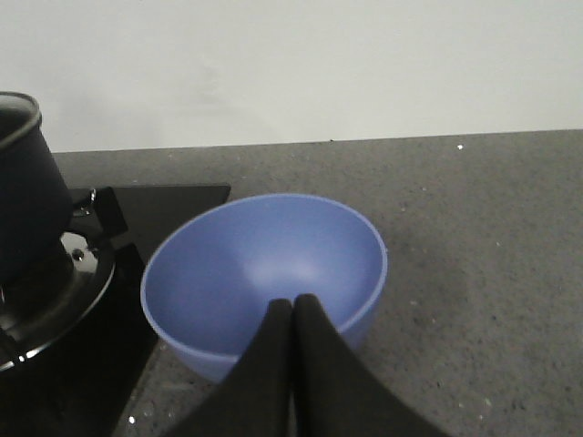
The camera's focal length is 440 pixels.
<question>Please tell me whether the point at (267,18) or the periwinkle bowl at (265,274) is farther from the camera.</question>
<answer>the point at (267,18)</answer>
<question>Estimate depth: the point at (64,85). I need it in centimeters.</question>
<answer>54.9 cm</answer>
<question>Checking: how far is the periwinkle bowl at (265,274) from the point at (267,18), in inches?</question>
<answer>11.7 in</answer>
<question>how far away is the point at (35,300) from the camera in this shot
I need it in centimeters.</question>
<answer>33.7 cm</answer>
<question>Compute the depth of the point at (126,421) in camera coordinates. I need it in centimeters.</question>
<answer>27.6 cm</answer>
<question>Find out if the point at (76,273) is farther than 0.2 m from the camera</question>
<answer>yes</answer>
